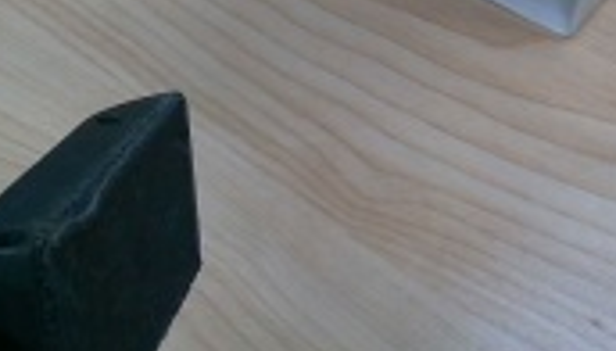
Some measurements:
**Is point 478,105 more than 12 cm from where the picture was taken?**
Yes.

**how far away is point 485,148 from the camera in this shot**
19.4 cm.

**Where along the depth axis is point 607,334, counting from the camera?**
16.3 cm.

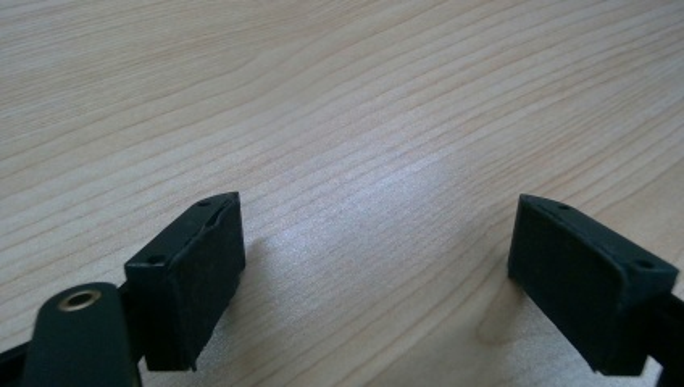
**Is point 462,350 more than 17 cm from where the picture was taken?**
No.

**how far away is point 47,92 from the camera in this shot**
13.7 cm.

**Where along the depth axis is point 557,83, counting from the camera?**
14.1 cm.

